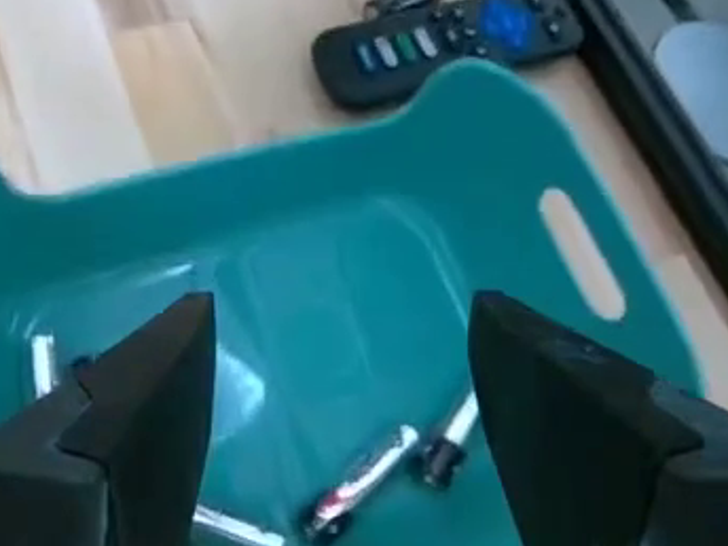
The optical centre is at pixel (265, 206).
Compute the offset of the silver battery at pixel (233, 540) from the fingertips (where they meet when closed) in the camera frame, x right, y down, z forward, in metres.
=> (-0.024, 0.085, 0.103)
